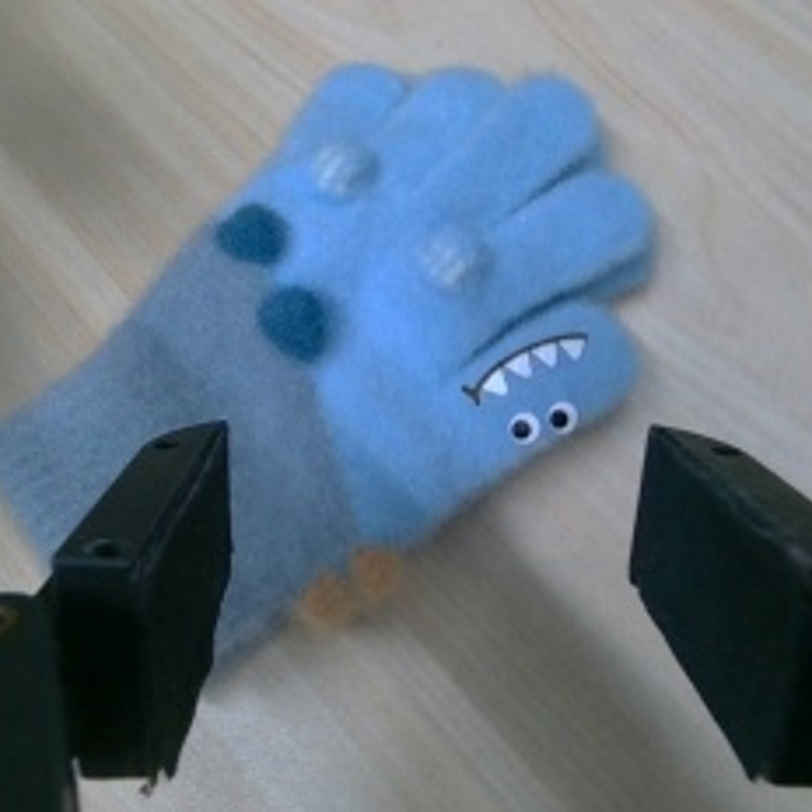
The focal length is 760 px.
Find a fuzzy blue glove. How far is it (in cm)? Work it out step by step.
Pixel: (372, 323)
Opposite edges: (210, 225), (485, 489)
Size in the image = sqrt((485 - 210)**2 + (489 - 225)**2) = 381 px
Real size ~ 7.0 cm
Depth = focal length * real size / size in the image = 760 * 7.0 / 381 = 14.0 cm
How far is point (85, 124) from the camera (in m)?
0.184
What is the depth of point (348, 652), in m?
0.142
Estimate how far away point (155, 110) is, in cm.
18.2
